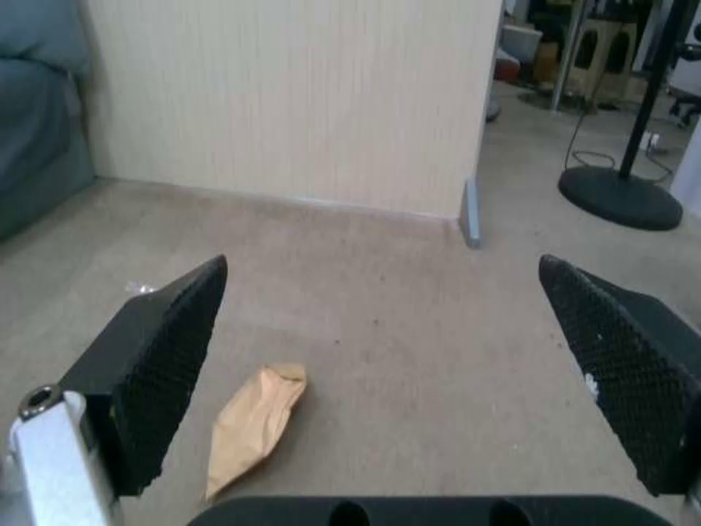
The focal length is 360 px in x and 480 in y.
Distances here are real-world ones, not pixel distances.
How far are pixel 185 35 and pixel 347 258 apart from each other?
0.664 meters

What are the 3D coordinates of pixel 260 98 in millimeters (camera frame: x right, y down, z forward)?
(-269, -369, 1057)

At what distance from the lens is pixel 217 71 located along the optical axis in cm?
103.4

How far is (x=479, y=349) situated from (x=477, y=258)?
0.308 m

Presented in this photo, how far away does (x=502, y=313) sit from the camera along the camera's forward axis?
2.668 feet

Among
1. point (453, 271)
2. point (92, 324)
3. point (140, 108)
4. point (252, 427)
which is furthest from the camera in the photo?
point (140, 108)

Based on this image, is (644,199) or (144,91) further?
(644,199)

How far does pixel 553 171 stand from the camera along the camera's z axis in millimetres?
1573

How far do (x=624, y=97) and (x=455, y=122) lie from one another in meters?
3.110

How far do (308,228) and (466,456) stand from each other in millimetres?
657

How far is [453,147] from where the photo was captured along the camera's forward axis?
105.6cm

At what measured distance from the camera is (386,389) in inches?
24.93

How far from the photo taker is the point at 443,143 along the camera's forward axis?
105.5 centimetres

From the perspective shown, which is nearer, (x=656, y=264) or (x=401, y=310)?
(x=401, y=310)

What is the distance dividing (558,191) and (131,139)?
5.131 ft

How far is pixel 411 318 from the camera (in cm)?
78.1

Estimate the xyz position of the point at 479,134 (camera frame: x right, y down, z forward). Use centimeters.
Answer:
(37.5, -28.1, 103.4)

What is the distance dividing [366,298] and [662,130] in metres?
2.637

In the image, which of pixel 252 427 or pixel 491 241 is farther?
pixel 491 241

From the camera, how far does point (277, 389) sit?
0.574 m

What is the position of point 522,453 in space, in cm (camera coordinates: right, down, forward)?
(27.0, 22.4, 55.5)

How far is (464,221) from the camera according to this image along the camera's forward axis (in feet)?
3.535

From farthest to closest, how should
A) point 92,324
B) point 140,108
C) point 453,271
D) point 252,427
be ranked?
1. point 140,108
2. point 453,271
3. point 92,324
4. point 252,427
